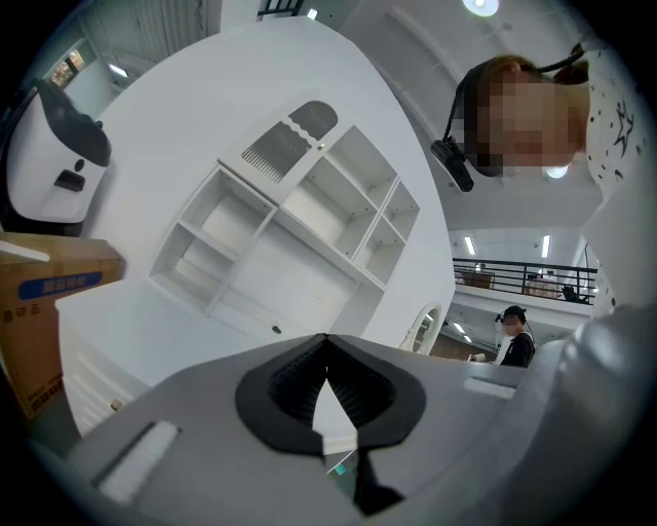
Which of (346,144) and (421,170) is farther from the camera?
(421,170)

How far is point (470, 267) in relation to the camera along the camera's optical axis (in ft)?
10.924

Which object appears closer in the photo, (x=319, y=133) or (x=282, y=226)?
(x=319, y=133)

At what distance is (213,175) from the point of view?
17.06 inches

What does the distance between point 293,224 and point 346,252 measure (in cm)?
29.9

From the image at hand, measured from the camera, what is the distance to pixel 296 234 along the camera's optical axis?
2.614ft

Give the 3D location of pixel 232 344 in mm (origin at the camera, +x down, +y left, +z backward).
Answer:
(290, 323, -433)

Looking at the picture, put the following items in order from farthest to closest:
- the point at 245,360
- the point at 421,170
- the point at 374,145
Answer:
1. the point at 421,170
2. the point at 374,145
3. the point at 245,360

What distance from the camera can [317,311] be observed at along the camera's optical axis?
0.919m

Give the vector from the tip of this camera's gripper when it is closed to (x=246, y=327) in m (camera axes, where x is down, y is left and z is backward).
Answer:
(0.244, 0.361, -0.484)

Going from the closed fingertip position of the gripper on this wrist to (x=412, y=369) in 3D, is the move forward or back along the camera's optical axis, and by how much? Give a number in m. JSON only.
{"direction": "back", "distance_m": 0.051}

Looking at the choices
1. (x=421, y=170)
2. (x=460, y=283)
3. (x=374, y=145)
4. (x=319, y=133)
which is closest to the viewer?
(x=319, y=133)

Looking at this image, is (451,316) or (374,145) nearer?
(374,145)

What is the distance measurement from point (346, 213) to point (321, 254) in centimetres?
30.9

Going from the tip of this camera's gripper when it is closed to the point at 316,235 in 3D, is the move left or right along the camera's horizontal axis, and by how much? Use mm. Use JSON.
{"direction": "left", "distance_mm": 55}

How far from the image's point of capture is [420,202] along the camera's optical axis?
1316 millimetres

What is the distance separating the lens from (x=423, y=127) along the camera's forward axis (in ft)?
9.569

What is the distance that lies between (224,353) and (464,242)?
244.29 inches

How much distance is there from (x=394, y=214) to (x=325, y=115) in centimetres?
81.4

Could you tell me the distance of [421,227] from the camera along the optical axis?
4.358 feet

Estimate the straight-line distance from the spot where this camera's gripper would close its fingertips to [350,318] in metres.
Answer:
0.855

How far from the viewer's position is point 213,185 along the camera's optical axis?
47.9 centimetres

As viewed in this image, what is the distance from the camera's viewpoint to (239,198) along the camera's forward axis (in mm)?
673

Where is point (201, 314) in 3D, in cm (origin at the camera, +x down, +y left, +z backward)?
(20.2, 45.5, -44.6)

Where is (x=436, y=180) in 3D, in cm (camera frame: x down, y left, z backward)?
(-238.3, -328.8, -382.2)

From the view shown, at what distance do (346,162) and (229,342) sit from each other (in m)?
1.134

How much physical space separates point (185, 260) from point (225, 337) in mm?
437
